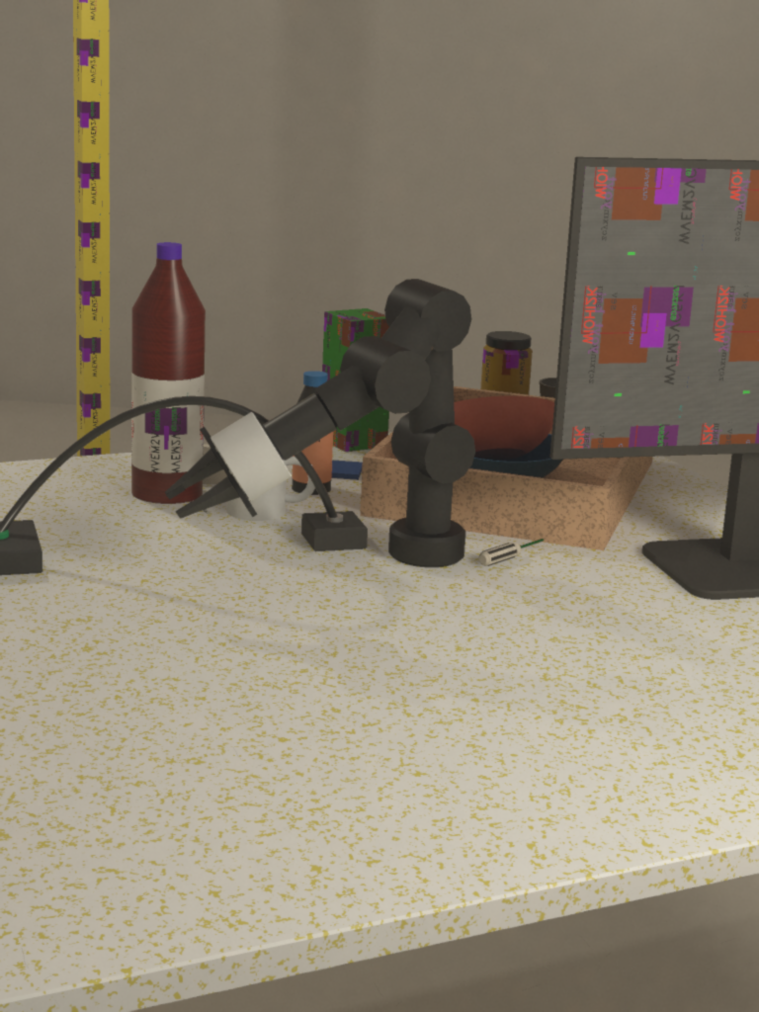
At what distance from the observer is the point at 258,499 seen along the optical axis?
1969 millimetres

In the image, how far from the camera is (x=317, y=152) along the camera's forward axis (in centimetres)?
484.1

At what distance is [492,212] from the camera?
485.6 cm

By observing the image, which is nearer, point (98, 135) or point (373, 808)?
point (373, 808)

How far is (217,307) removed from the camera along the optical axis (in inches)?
197.05

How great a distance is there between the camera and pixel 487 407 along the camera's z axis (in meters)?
2.078

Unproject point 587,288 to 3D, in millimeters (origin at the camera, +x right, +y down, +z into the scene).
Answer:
(218, -228, 1728)

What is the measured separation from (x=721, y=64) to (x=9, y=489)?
3241 mm

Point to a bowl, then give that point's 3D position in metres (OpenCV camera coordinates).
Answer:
(505, 424), at (0.159, -0.103, 2.085)

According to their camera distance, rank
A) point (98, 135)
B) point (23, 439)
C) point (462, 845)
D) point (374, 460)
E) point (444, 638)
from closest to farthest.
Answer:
point (462, 845) → point (444, 638) → point (374, 460) → point (98, 135) → point (23, 439)

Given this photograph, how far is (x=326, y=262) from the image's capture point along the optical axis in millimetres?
4938

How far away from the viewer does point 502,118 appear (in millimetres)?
4771

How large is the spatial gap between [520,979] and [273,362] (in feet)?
9.836

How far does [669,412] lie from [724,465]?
310.5 centimetres

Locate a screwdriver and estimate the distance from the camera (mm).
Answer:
(503, 552), 1871 mm

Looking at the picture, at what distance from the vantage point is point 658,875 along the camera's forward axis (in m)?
1.256

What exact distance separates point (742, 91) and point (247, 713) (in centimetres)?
369.0

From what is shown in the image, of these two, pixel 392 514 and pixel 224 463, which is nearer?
pixel 224 463

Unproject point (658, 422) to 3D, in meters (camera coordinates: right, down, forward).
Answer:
(0.304, -0.091, 1.799)
